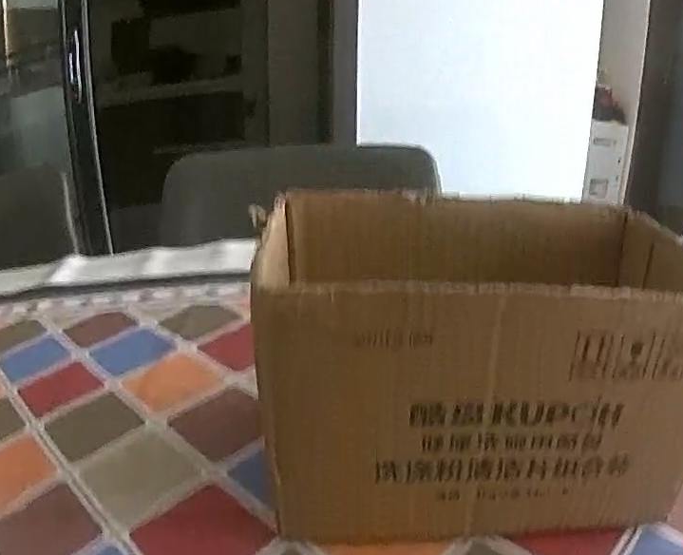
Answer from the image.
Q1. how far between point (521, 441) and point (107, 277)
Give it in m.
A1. approximately 0.544 m

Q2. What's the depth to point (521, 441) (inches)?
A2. approximately 9.9 in

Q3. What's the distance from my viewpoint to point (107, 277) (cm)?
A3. approximately 65.3 cm

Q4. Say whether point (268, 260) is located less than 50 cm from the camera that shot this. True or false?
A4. true

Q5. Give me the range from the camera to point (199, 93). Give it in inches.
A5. approximately 123.9 in

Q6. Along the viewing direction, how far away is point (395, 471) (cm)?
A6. approximately 26.0 cm

